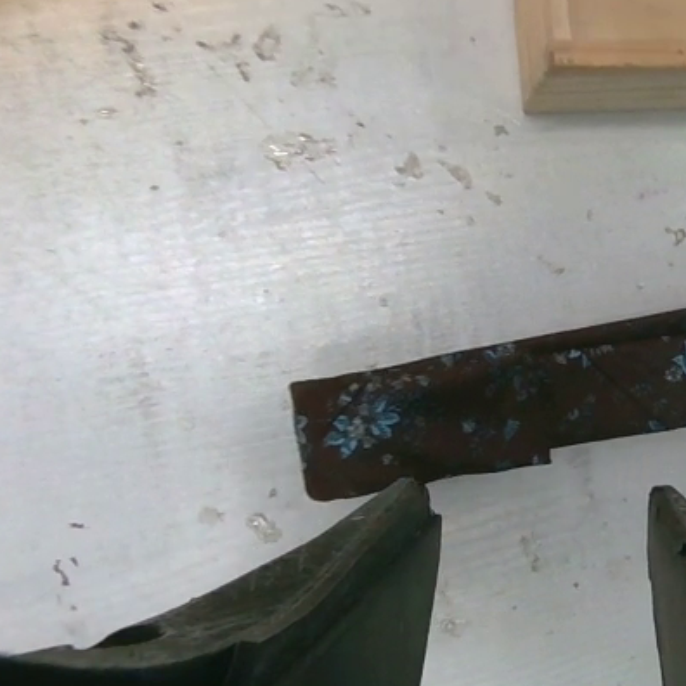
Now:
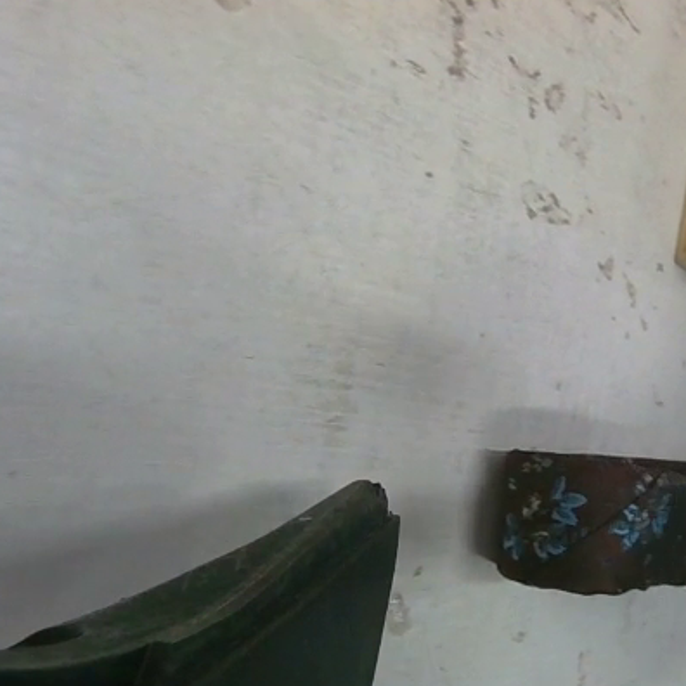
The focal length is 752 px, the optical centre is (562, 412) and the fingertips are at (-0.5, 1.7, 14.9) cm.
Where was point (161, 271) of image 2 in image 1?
out of view
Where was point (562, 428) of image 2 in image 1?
[404, 339]
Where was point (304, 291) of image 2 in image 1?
[80, 321]
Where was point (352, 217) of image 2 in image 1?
[97, 252]
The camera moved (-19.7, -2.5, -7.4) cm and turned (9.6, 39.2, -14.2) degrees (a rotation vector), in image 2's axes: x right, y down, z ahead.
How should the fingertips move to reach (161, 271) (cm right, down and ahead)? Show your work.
Same point in image 1: out of view, so can't triangulate
Depth by eye ≈ 14.2 cm
Right of the camera = (x − centre x) × depth / focal length = (161 − 562) × 14.2 / 752 = -7.6 cm
Down from the camera = (y − centre y) × depth / focal length = (271 − 412) × 14.2 / 752 = -2.7 cm
Offset = (right, down, depth) − fingertips = (-7.6, -2.7, 14.2) − (-0.5, 1.7, 14.9) = (-7.1, -4.4, -0.7) cm
Between the fingers? no
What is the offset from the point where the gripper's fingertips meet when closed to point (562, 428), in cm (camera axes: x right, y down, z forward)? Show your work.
Same point in image 1: (404, 339)
Lens distortion: small
With the camera's turn undone = (404, 339) rotated by (-9.6, -39.2, 14.2) degrees = (-331, 320)
Disparity in x = -331 − 562 = -893 px
Pixels from centre = -331 − 562 = -893 px
Depth = (focal length × move right − pixels from centre × move ahead) / disparity = (752 × (-19.7) − (-893) × (-7.4)) / (-893) = (-14814.4 − 6608.2) / (-893) = -21422.6 / (-893) = 24.0 cm
Right of the camera = (x − centre x) × depth / focal length = (562 − 562) × 24.0 / 752 = 0.0 cm
Down from the camera = (y − centre y) × depth / focal length = (428 − 412) × 24.0 / 752 = 0.5 cm
Offset = (right, down, depth) − fingertips = (0.0, 0.5, 24.0) − (-0.5, 1.7, 14.9) = (0.5, -1.2, 9.1) cm
Between the fingers? no
